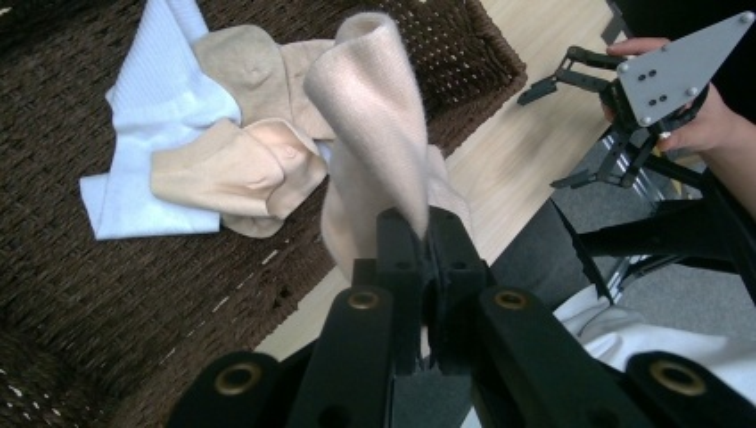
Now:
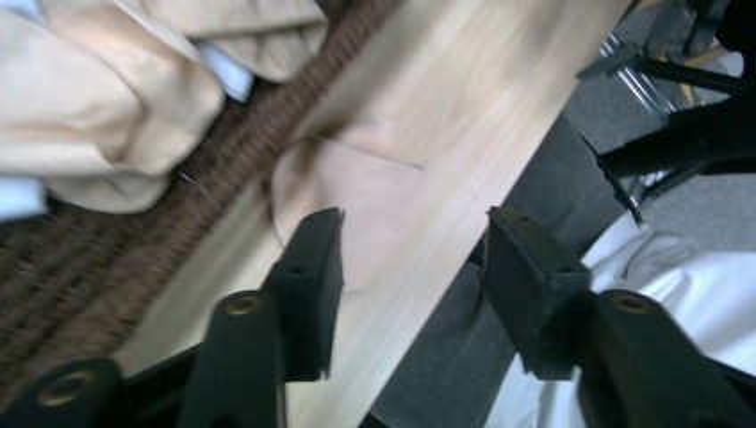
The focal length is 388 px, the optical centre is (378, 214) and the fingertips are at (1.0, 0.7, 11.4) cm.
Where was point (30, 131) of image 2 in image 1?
[226, 187]
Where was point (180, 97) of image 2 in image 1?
[303, 174]
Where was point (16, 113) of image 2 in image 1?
[222, 176]
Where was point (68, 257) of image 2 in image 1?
[218, 259]
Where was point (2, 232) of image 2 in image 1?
[187, 239]
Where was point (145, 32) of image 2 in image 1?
[294, 137]
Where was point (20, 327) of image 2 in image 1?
[185, 297]
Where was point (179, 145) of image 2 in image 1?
[295, 202]
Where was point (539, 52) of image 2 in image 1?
[531, 163]
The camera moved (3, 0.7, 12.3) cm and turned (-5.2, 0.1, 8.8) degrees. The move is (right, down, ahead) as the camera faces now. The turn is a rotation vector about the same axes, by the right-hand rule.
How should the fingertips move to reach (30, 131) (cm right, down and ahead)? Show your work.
Match in image 1: (226, 187)
Lens distortion: small
Corrected for the turn = (226, 187) rotated by (5.2, -0.1, -8.8) degrees = (219, 175)
Disparity in x = 219 - 30 = 189 px
Pixels from centre = 219 - 378 = -159 px
Depth = (focal length * move right - pixels from centre * move ahead) / disparity = (388 * 3 - (-159) * 12.3) / 189 = (1164 - (-1955.7)) / 189 = 3119.7 / 189 = 16.5 cm
Right of the camera: about -15.0 cm
Down from the camera: about -3.6 cm
From the fingertips = (right, down, depth) - fingertips = (-15.0, -3.6, 16.5) - (1.0, 0.7, 11.4) = (-16.0, -4.3, 5.1) cm
Would the fingertips close on that exact spot? no
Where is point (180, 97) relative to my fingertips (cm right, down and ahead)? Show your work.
Match in image 1: (303, 174)
Lens distortion: small
Corrected for the turn = (303, 174) rotated by (5.2, -0.1, -8.8) degrees = (293, 150)
Disparity in x = 293 - 180 = 113 px
Pixels from centre = 293 - 378 = -85 px
Depth = (focal length * move right - pixels from centre * move ahead) / disparity = (388 * 3 - (-85) * 12.3) / 113 = (1164 - (-1045.5)) / 113 = 2209.5 / 113 = 19.6 cm
Right of the camera = (x - centre x) * depth / focal length = (180 - 378) * 19.6 / 388 = -10.0 cm
Down from the camera = (y - centre y) * depth / focal length = (97 - 214) * 19.6 / 388 = -5.9 cm
From the fingertips = (right, down, depth) - fingertips = (-10.0, -5.9, 19.6) - (1.0, 0.7, 11.4) = (-11.0, -6.6, 8.2) cm
Would the fingertips close on that exact spot? no
